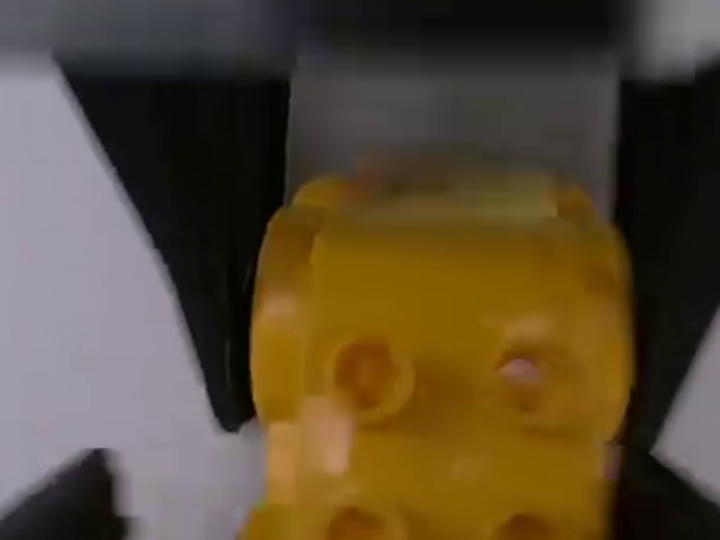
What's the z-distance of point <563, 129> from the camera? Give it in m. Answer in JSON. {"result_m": 0.153}
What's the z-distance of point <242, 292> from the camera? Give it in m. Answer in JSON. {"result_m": 0.117}
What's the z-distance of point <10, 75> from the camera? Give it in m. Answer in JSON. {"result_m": 0.165}
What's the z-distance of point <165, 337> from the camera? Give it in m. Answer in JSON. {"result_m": 0.145}
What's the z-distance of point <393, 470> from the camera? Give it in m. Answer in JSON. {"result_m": 0.083}
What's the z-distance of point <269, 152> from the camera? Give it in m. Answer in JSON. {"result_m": 0.132}
